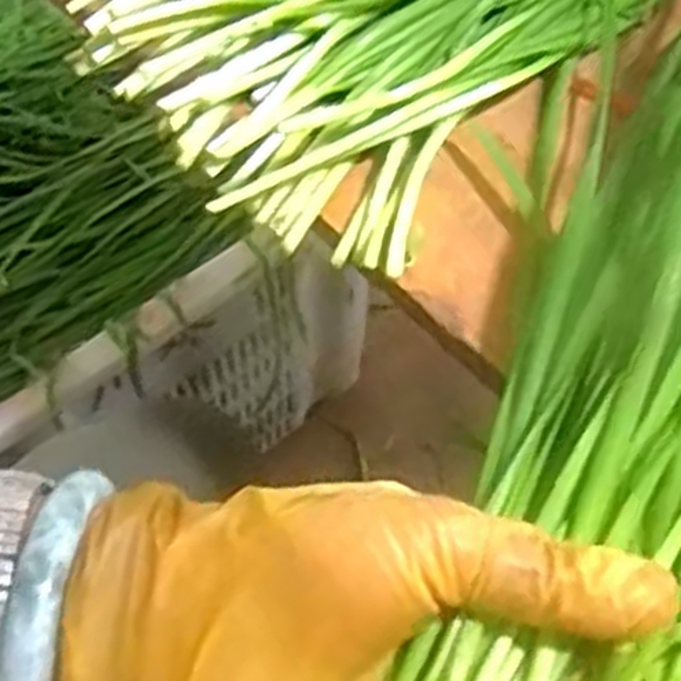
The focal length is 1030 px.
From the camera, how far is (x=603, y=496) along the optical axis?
0.28m

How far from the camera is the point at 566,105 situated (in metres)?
0.39

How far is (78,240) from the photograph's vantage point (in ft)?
2.19

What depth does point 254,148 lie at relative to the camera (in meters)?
0.37

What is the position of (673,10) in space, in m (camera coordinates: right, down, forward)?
(0.141, -0.139, 0.420)

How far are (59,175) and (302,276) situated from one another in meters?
0.20

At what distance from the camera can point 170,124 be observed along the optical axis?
377 millimetres

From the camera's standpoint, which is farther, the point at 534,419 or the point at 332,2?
the point at 332,2

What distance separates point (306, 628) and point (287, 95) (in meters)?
0.20

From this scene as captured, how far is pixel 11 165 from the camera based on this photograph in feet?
2.36

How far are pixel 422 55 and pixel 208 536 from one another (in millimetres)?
205

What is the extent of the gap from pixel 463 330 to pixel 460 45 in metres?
0.12

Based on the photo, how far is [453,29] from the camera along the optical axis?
380mm

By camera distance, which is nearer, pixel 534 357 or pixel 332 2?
pixel 534 357

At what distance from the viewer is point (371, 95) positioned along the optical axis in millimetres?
370

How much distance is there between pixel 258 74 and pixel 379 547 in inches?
8.22

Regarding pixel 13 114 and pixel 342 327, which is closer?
pixel 13 114

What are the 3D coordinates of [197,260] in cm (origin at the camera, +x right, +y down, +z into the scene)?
(-9.5, -5.3, 67.8)

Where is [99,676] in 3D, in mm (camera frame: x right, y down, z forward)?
(-54, 75, 246)

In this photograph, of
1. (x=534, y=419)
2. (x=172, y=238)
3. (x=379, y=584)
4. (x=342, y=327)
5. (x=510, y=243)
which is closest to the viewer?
(x=379, y=584)

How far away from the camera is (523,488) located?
11.02 inches

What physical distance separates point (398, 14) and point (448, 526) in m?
0.21

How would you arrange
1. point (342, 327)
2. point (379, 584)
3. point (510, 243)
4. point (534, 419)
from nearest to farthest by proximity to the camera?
point (379, 584) < point (534, 419) < point (510, 243) < point (342, 327)
